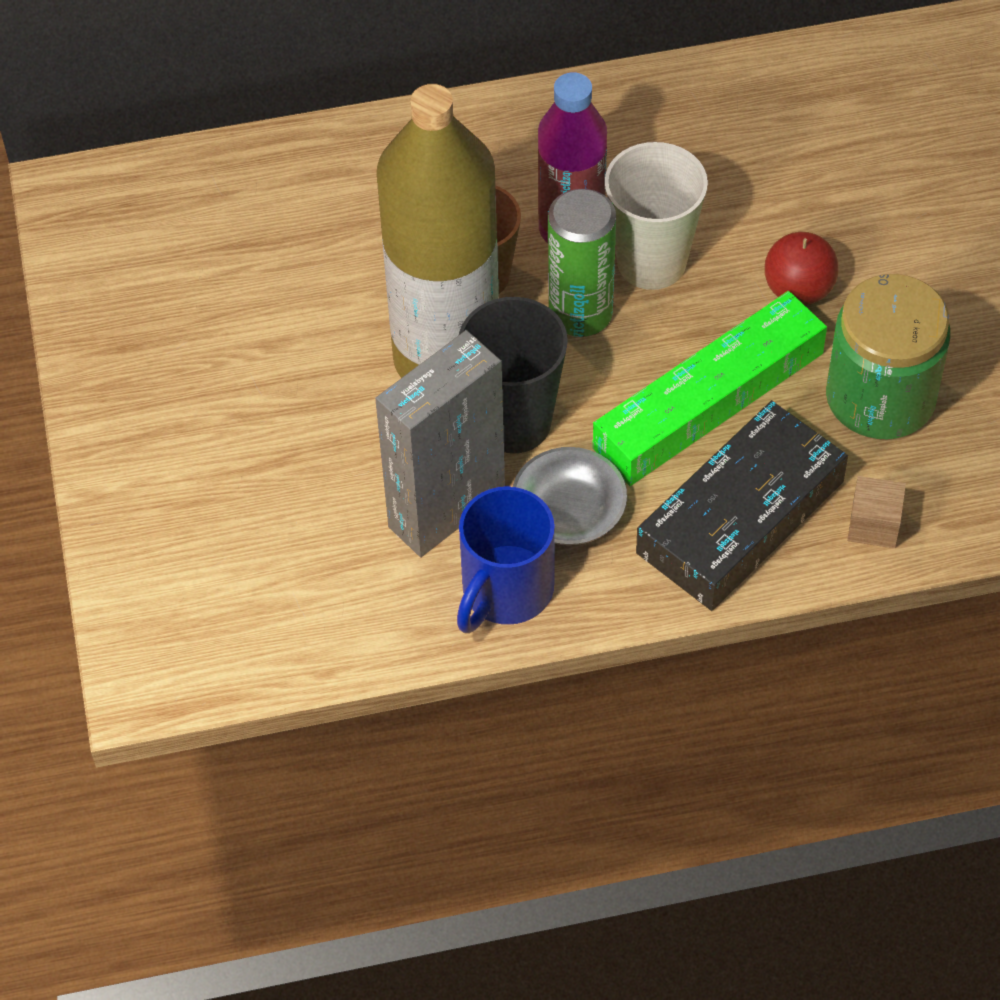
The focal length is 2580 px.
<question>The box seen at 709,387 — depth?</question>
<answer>2.04 m</answer>
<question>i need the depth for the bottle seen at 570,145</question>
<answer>2.05 m</answer>
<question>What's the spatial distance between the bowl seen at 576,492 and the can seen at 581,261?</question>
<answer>0.18 m</answer>
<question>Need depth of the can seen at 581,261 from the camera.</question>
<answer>2.03 m</answer>
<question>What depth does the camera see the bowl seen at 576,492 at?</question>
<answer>2.03 m</answer>
